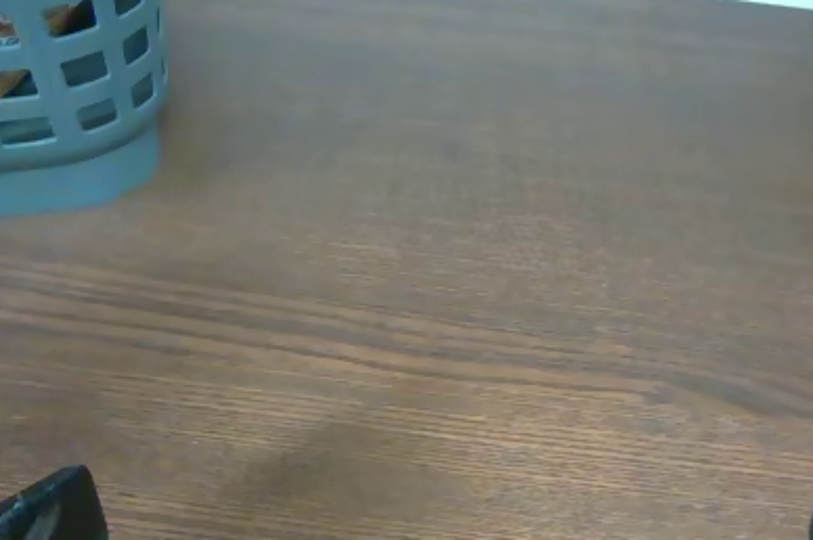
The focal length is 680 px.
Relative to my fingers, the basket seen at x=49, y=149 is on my left.
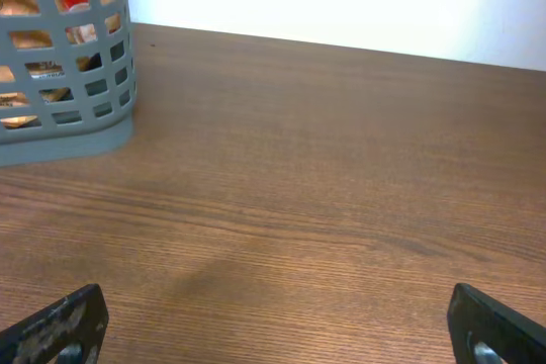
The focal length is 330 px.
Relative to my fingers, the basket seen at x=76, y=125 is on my left.
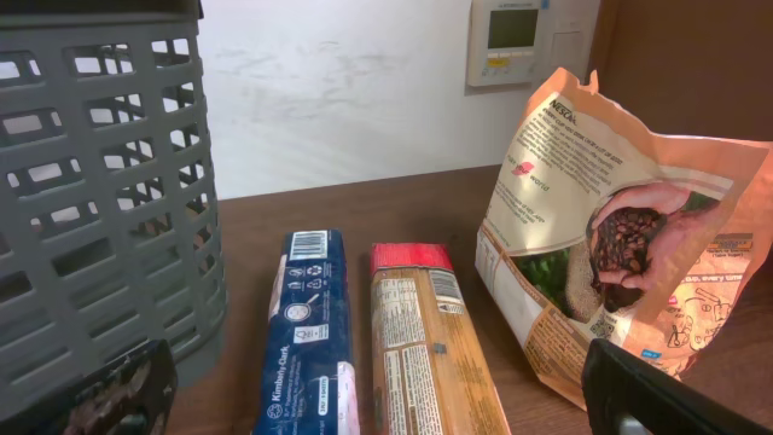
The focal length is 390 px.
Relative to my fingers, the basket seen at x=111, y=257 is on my left.
